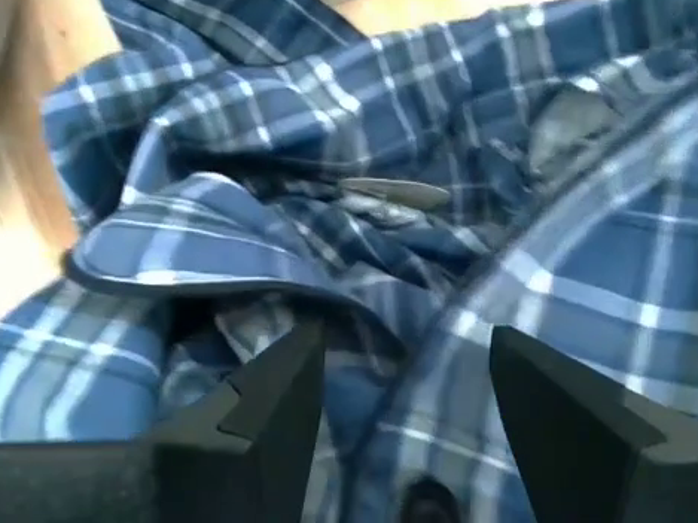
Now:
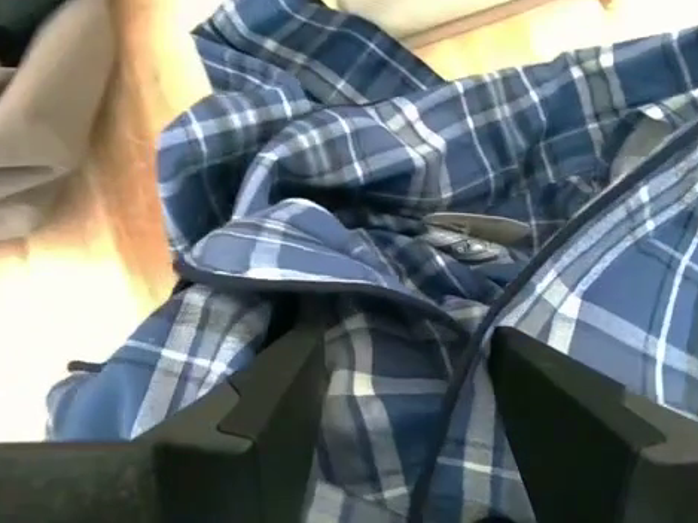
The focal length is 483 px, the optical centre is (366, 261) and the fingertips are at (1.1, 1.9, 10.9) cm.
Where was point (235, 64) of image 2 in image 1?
[139, 20]
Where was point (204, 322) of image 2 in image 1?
[81, 305]
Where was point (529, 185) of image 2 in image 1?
[453, 148]
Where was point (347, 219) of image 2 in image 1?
[261, 186]
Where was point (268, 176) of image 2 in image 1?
[161, 143]
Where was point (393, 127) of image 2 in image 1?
[304, 89]
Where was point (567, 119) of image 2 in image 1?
[492, 81]
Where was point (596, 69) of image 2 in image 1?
[523, 28]
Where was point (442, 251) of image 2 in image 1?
[359, 217]
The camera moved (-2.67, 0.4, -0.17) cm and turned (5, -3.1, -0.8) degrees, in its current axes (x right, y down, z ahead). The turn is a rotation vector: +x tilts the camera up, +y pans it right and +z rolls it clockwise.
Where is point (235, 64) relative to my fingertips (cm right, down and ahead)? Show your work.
Match in image 1: (139, 20)
Lens distortion: small
Without the rotation = (139, 20) rotated by (-5, 3.1, 0.8) degrees = (181, 73)
Disparity in x = 181 - 235 = -54 px
Pixels from centre = 181 - 366 = -185 px
Depth = (focal length × move right - pixels from centre × move ahead) / disparity = (483 × (-2.67) - (-185) × (-0.17)) / (-54) = (-1289.61 - 31.45) / (-54) = -1321.06 / (-54) = 24.5 cm
Right of the camera = (x - centre x) × depth / focal length = (235 - 366) × 24.5 / 483 = -6.6 cm
Down from the camera = (y - centre y) × depth / focal length = (64 - 261) × 24.5 / 483 = -10.0 cm
From the fingertips = (right, down, depth) - fingertips = (-6.6, -10.0, 24.5) - (1.1, 1.9, 10.9) = (-7.7, -11.9, 13.6) cm
Between the fingers? no
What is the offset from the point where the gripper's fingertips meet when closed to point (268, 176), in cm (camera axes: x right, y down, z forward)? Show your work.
Match in image 1: (161, 143)
Lens distortion: small
Without the rotation = (161, 143) rotated by (-5, 3.1, 0.8) degrees = (196, 186)
Disparity in x = 196 - 268 = -72 px
Pixels from centre = 196 - 366 = -170 px
Depth = (focal length × move right - pixels from centre × move ahead) / disparity = (483 × (-2.67) - (-170) × (-0.17)) / (-72) = (-1289.61 - 28.9) / (-72) = -1318.51 / (-72) = 18.3 cm
Right of the camera = (x - centre x) × depth / focal length = (268 - 366) × 18.3 / 483 = -3.7 cm
Down from the camera = (y - centre y) × depth / focal length = (176 - 261) × 18.3 / 483 = -3.2 cm
From the fingertips = (right, down, depth) - fingertips = (-3.7, -3.2, 18.3) - (1.1, 1.9, 10.9) = (-4.8, -5.1, 7.4) cm
Between the fingers? no
